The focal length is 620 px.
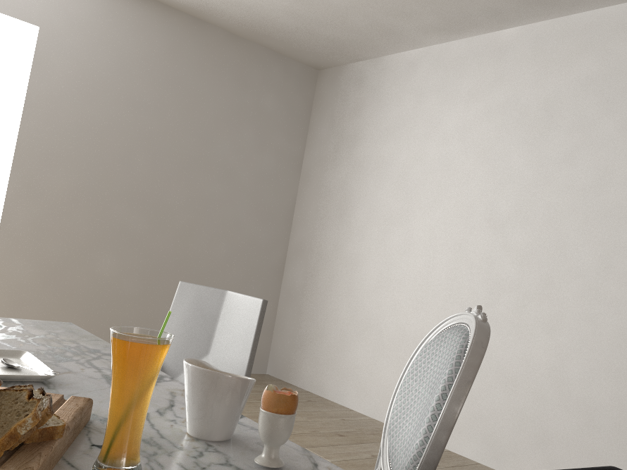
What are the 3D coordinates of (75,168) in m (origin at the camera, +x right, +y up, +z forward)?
(-1.43, 0.40, 3.78)

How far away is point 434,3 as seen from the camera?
3.37m

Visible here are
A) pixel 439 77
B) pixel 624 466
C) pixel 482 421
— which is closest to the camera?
pixel 624 466

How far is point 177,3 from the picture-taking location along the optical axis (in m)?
4.03

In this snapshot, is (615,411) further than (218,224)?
No

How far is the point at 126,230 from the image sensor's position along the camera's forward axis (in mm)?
4002

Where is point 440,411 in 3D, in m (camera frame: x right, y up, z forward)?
(0.22, -0.31, 1.09)

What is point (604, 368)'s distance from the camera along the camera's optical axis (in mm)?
2802

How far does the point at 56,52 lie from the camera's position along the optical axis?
3673mm

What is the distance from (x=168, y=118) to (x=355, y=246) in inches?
59.0

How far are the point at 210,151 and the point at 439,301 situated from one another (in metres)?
1.88

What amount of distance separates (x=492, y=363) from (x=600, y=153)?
1187 millimetres

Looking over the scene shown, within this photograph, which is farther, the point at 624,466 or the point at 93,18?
the point at 93,18

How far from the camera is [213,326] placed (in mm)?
1882

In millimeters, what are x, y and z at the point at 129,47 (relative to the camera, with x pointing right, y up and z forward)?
(-1156, 1176, 3939)

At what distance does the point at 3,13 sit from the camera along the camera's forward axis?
11.4 ft

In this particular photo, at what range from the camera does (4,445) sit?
2.06 feet

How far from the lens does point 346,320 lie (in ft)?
13.7

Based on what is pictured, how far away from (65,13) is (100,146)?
786 millimetres

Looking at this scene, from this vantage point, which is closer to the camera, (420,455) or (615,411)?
(420,455)

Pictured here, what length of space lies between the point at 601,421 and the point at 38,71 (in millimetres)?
3478

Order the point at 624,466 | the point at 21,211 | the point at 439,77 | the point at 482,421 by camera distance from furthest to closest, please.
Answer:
the point at 439,77 → the point at 21,211 → the point at 482,421 → the point at 624,466

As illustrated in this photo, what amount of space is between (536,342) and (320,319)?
1.67 metres
